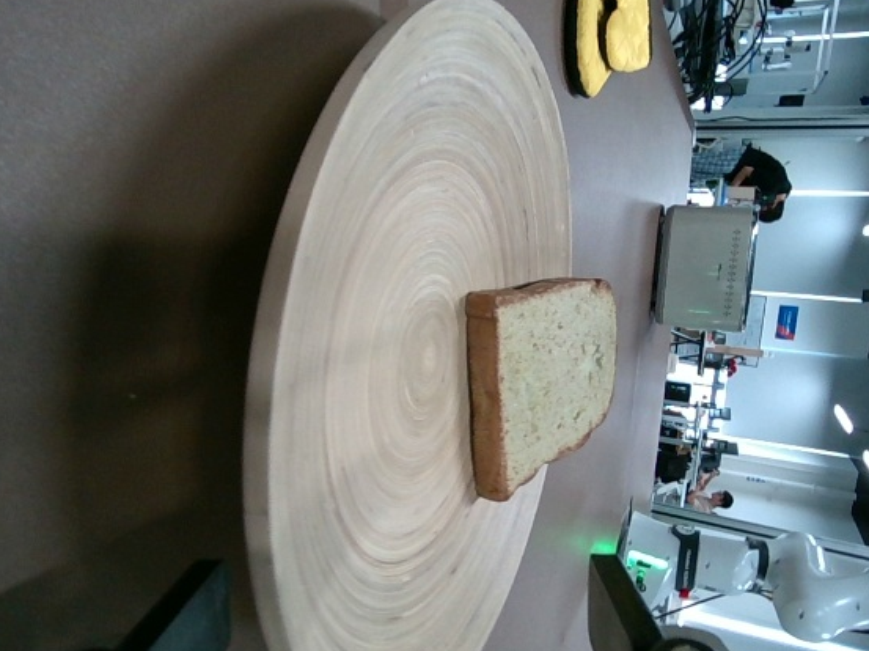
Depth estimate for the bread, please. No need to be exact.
In camera coordinates, the bread has a depth of 36 centimetres.
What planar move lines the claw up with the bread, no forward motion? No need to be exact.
The gripper is lined up with the bread once it moves 7 centimetres to the right and 2 centimetres up.
